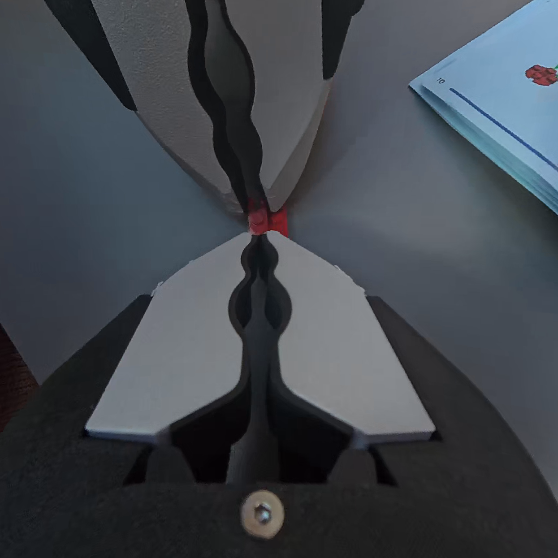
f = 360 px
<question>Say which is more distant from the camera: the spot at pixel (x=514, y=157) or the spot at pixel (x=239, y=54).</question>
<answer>the spot at pixel (x=239, y=54)</answer>
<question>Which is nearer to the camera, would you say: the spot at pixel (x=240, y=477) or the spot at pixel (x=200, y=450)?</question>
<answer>the spot at pixel (x=200, y=450)</answer>
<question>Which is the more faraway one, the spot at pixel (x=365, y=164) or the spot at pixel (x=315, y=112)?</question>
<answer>the spot at pixel (x=365, y=164)</answer>
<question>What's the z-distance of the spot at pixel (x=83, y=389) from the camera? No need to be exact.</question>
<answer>7 centimeters</answer>
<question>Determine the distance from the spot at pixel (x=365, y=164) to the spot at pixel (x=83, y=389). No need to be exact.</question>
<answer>14 centimeters</answer>
